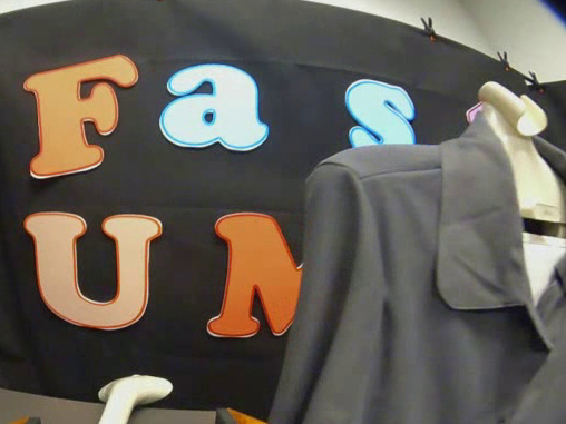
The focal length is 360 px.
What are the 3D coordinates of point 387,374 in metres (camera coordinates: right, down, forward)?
(0.084, 0.119, 0.228)

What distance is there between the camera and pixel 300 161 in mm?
881

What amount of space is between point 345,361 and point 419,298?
7.4 cm

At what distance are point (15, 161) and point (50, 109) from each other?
0.618 ft

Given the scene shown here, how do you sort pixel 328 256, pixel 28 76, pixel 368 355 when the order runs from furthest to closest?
pixel 28 76 → pixel 328 256 → pixel 368 355

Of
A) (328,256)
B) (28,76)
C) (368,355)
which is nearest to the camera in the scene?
(368,355)

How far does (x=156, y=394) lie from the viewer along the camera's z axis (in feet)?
1.498

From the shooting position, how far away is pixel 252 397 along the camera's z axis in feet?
2.674

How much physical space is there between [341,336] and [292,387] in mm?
61

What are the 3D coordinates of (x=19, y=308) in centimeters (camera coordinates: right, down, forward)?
(-72.6, 30.3, 78.9)

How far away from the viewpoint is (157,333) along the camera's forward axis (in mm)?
797

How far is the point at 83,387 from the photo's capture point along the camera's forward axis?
78.7 centimetres

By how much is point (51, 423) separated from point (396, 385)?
447 millimetres

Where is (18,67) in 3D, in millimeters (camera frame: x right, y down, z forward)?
(-653, -512, 749)

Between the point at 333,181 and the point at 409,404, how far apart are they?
19.3 cm

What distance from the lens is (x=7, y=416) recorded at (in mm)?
317

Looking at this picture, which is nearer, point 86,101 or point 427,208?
point 427,208

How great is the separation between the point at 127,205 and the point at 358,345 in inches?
28.68

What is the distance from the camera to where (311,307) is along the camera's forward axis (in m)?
0.255

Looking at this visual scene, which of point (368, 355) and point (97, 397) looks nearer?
point (368, 355)

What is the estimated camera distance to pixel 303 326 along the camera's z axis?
254 millimetres

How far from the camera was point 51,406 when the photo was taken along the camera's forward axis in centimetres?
38.0

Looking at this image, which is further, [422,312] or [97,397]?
[97,397]
